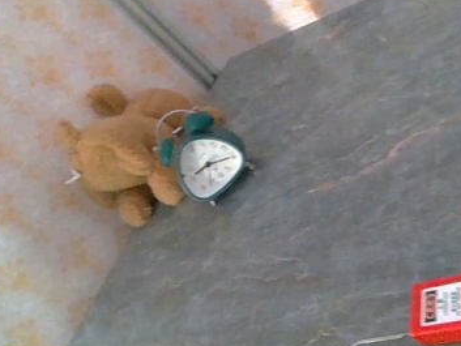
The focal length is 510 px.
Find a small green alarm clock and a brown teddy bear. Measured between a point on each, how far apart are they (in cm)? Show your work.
Small green alarm clock: at (208, 159), depth: about 60.6 cm
Brown teddy bear: at (115, 162), depth: about 67.5 cm
Offset across the image: about 13.3 cm
Depth offset = 67.5 - 60.6 = 6.9 cm
Distance = sqrt(offset across the image^2 + depth offset^2) = sqrt(13.3^2 + 6.9^2) = 15.0 cm
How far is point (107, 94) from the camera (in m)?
0.799
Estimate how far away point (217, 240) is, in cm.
59.1
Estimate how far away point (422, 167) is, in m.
0.433
